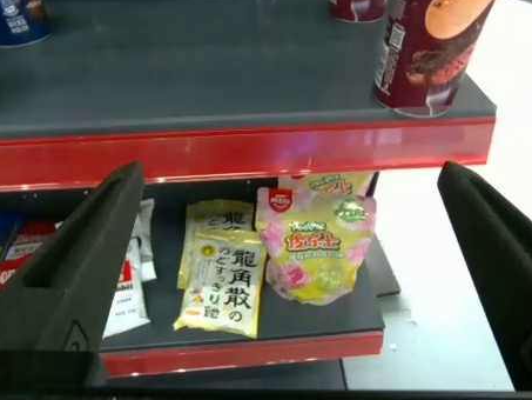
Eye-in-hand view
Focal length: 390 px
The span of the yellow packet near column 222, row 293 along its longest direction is 18 cm.
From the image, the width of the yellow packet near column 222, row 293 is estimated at 13 cm.
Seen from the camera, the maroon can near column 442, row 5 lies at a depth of 26 cm.
